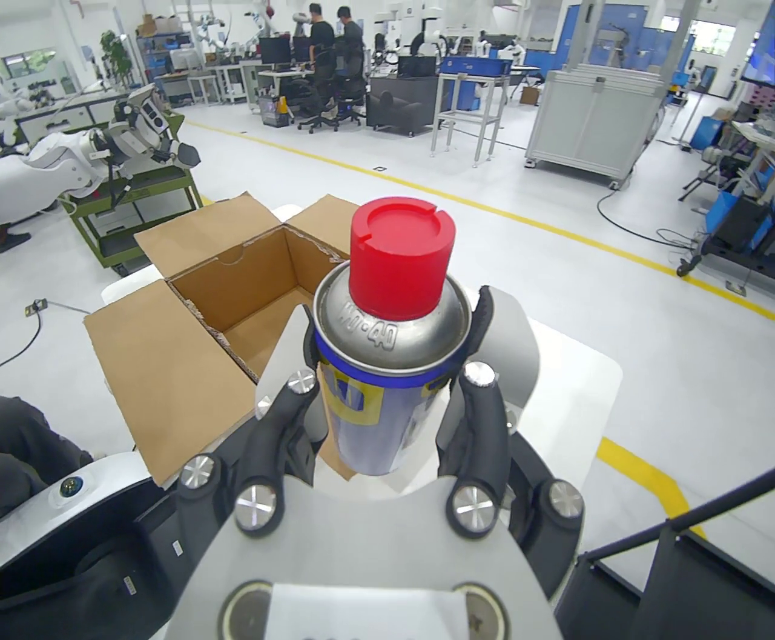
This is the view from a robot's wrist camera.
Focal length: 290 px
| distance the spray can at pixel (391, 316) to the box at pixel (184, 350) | 348 millimetres. |
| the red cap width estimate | 30 millimetres. |
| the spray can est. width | 54 millimetres. |
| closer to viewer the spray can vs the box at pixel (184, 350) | The spray can. |
